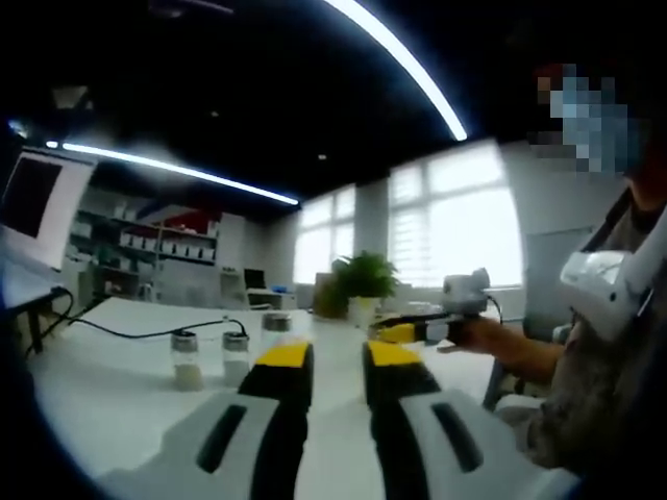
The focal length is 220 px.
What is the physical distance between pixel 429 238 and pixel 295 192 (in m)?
3.123

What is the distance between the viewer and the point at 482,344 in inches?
10.47

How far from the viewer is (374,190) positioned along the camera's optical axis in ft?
10.947

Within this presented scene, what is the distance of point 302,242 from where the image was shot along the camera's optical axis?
4583mm

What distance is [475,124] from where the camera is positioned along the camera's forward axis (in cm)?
206.4

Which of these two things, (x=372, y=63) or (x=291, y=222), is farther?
(x=291, y=222)

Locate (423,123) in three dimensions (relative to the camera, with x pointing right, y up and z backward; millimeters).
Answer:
(1105, 1600, -2315)

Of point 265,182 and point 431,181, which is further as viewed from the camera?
point 265,182

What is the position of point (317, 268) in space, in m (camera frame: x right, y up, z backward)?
(-0.386, -0.386, -4.081)

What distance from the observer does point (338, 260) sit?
1201 millimetres

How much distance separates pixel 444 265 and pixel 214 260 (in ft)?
15.295

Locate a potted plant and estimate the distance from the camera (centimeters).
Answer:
[363, 281], 109.4 centimeters

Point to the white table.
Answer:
[114,385]

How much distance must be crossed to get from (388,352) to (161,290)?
157.0cm

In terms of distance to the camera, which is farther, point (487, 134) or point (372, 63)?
point (487, 134)

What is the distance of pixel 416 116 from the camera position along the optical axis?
7.245ft

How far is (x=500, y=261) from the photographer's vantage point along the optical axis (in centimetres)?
183.4

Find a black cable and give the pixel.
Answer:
(124,335)

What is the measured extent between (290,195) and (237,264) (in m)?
2.090

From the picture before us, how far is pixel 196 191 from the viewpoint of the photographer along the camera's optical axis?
438.3 centimetres
